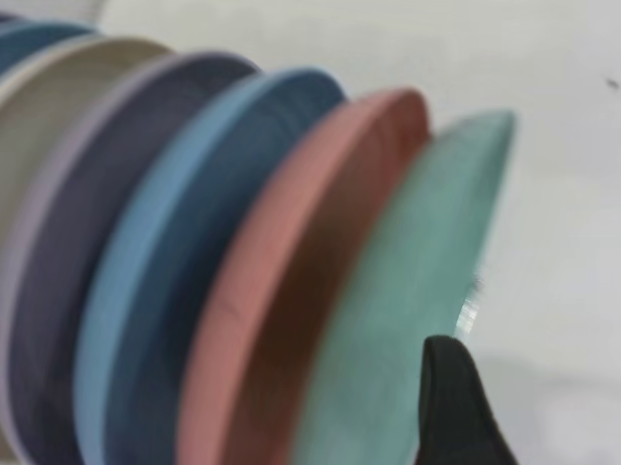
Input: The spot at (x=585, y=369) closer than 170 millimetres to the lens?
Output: No
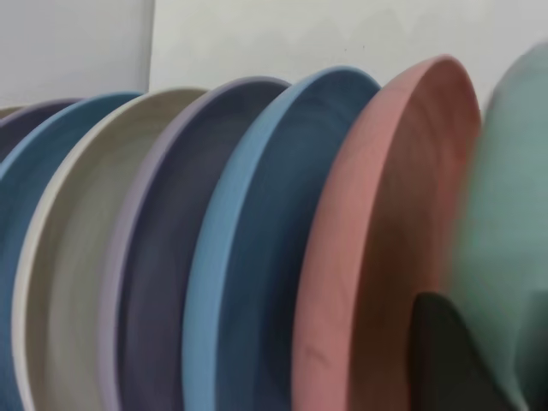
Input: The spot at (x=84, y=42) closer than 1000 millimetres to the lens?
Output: Yes
